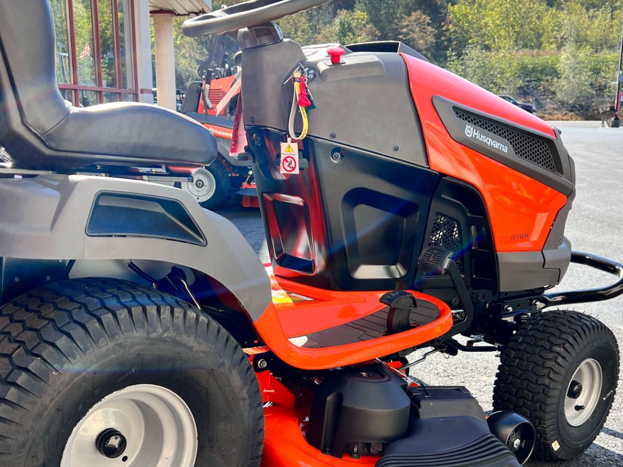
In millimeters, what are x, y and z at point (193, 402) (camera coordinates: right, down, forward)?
(-281, 403, 1752)

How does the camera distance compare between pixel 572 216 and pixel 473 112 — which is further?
pixel 572 216

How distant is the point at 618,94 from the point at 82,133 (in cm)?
4929

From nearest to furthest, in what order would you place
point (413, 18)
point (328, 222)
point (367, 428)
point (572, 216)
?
point (367, 428) → point (328, 222) → point (572, 216) → point (413, 18)

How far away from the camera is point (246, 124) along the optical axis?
2594 mm

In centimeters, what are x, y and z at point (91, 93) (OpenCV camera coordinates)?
(-378, -239, 1284)

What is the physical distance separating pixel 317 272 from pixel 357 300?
174 mm

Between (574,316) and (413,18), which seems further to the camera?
(413,18)

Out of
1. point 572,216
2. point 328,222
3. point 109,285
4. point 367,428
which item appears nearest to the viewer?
point 109,285

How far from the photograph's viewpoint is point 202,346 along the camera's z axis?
5.67ft

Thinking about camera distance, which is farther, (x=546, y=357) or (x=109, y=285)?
(x=546, y=357)

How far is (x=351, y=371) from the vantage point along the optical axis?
2228mm

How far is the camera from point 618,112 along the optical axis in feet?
146

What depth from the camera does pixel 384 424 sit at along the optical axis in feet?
6.82

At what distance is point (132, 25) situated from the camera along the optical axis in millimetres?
16337

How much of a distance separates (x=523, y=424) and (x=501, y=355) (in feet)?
1.57

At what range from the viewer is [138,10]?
16.5m

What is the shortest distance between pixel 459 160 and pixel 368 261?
46cm

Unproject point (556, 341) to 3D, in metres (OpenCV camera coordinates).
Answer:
(0.87, 0.39, 2.71)

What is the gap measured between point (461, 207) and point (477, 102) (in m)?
0.37

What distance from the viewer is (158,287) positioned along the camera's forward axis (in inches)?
78.4

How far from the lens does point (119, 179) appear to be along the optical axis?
1668 millimetres

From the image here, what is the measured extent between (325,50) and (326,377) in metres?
1.09
